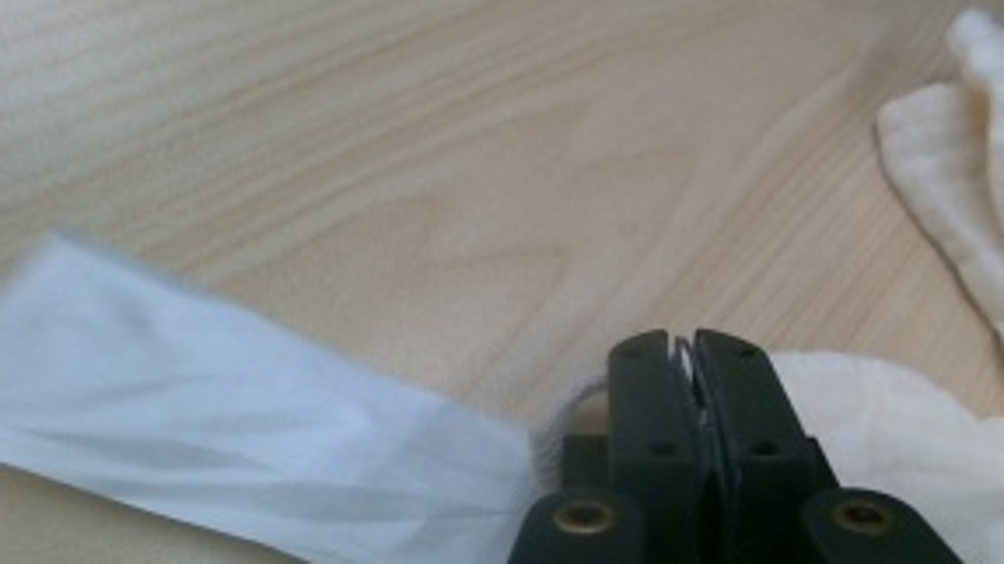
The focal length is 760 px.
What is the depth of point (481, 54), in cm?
15.0
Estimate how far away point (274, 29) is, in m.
0.136
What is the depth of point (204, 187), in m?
0.115
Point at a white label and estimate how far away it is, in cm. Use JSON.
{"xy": [218, 415], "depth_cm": 9.8}
